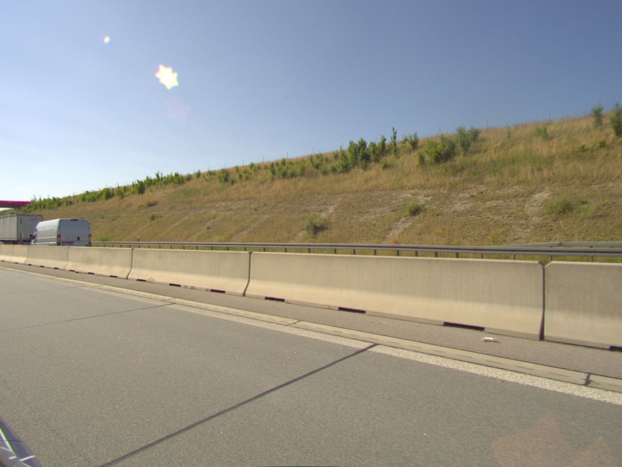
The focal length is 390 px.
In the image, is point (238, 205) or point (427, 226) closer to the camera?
point (427, 226)

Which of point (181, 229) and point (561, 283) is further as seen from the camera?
point (181, 229)

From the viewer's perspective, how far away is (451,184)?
103 feet

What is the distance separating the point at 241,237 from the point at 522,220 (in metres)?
24.6

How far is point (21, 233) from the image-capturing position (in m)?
42.3

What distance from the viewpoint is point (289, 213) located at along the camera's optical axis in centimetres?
3942

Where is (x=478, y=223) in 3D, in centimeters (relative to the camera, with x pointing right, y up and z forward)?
(1074, 66, 2513)

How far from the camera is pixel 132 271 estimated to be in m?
12.8

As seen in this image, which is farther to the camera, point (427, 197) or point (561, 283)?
point (427, 197)

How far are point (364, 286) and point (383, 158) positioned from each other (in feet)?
123

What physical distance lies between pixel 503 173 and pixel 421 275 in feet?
88.2

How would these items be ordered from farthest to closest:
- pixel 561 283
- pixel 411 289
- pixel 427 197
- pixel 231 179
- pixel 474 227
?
pixel 231 179 > pixel 427 197 > pixel 474 227 > pixel 411 289 > pixel 561 283

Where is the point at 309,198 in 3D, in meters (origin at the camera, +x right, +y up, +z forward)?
(-0.20, 3.66, 41.27)

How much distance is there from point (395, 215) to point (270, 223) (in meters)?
13.5

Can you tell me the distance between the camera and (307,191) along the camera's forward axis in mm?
43064

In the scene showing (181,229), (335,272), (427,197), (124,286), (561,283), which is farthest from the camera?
(181,229)

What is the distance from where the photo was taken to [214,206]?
52.3 meters

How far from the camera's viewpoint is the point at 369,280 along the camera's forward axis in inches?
275

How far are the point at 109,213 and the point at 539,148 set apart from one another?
73301 mm

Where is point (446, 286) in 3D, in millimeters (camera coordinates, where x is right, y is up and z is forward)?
(2111, -798, 6091)

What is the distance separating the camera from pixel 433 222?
27114 mm

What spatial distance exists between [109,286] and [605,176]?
91.6ft

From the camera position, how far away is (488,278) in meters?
5.71
